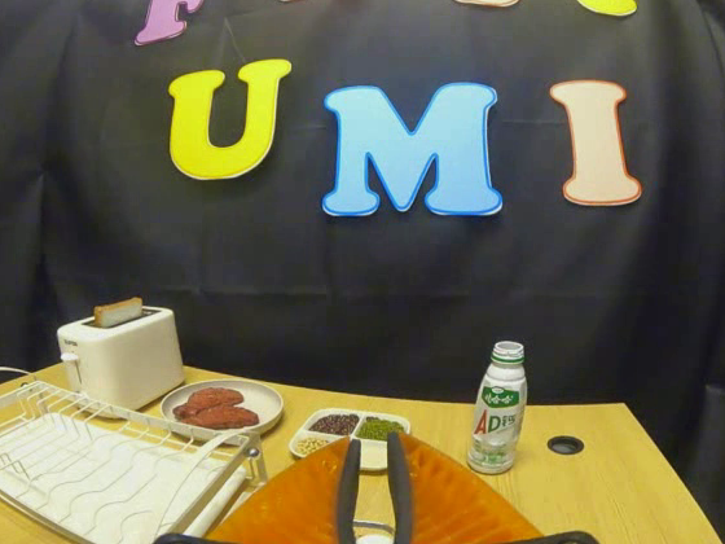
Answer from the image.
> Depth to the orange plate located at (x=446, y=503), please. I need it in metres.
Approx. 0.092 metres
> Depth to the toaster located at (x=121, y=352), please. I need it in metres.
Approx. 0.569 metres
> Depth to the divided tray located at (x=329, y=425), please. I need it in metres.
Approx. 0.592 metres
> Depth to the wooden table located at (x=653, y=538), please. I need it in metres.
Approx. 0.271 metres
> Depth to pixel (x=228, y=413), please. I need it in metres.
Approx. 0.609 metres
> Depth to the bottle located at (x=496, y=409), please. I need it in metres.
Approx. 0.447 metres
